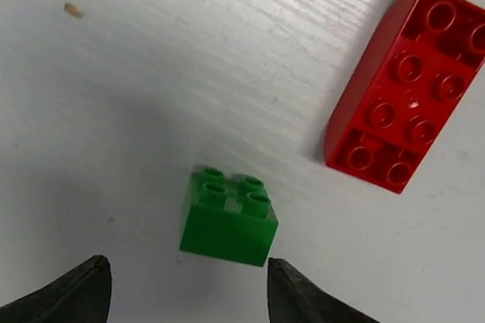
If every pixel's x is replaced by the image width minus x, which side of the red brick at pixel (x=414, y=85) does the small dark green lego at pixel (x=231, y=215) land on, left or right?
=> Right
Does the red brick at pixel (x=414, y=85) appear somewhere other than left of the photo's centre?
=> Yes
